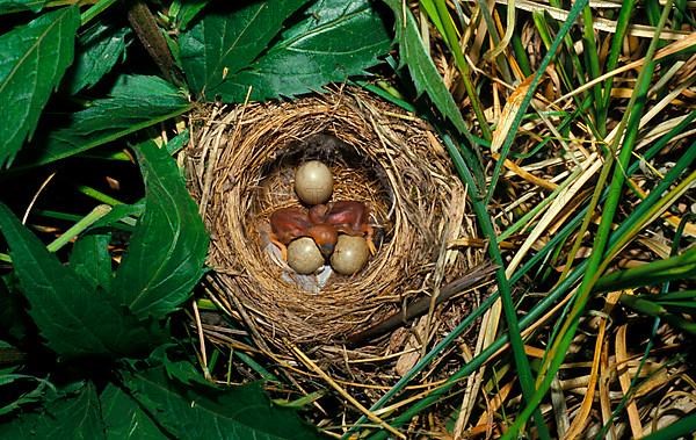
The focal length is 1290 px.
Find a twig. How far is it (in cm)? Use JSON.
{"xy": [423, 304], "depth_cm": 52.6}
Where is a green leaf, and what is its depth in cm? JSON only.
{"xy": [162, 240], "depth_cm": 50.0}
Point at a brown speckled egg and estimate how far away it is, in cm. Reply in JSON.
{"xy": [313, 182], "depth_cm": 61.1}
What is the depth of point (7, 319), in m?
0.50
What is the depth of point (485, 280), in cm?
51.8
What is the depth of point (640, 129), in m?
0.51
